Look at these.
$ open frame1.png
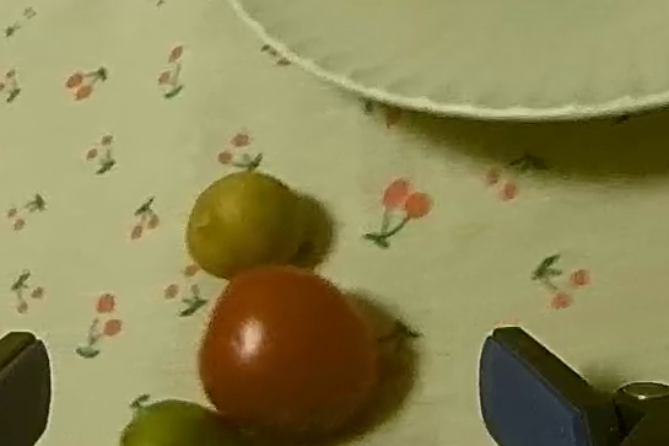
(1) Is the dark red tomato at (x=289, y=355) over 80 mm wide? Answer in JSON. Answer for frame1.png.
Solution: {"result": false}
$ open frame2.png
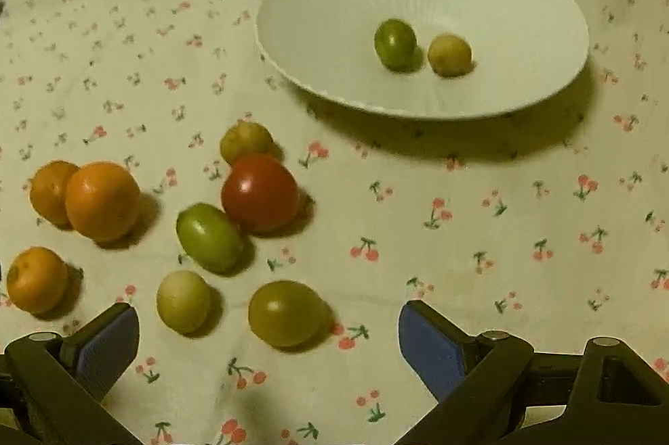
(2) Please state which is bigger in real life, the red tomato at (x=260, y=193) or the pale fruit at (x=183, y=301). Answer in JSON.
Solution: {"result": "red tomato"}
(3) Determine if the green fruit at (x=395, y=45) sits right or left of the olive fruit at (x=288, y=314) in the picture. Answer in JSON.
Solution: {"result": "right"}
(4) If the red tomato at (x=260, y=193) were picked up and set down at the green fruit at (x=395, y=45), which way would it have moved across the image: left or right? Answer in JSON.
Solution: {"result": "right"}
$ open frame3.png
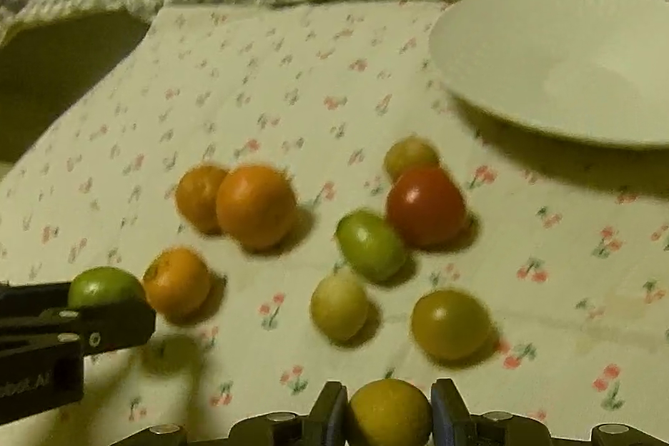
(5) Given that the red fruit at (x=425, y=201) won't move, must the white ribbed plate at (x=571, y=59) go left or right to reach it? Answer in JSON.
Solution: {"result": "left"}
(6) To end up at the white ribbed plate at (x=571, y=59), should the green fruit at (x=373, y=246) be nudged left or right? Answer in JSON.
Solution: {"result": "right"}
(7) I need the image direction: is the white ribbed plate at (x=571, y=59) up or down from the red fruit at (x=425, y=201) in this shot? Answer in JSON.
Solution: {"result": "up"}
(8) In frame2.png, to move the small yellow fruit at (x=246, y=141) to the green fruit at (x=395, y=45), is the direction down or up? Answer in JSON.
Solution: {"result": "up"}
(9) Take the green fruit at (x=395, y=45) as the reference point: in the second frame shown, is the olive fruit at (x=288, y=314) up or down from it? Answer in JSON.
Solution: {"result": "down"}
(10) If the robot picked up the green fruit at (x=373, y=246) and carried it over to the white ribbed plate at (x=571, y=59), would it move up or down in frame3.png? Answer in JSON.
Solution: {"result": "up"}
